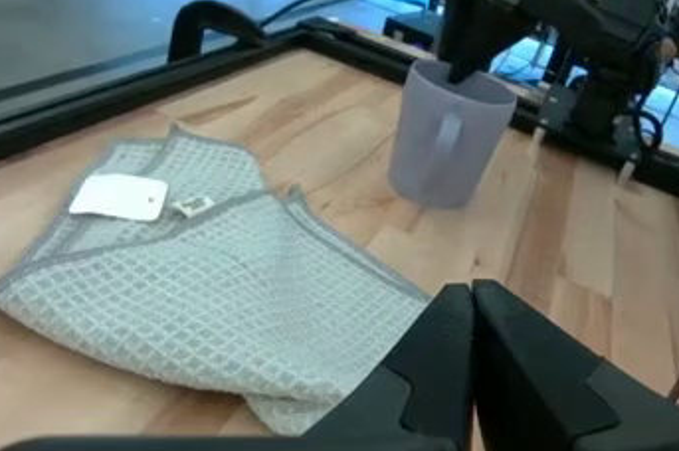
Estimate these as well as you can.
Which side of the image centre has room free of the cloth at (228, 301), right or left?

Right

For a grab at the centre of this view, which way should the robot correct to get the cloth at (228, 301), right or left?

Left

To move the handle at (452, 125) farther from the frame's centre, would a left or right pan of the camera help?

Left

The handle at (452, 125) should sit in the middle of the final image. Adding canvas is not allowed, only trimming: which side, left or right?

Left

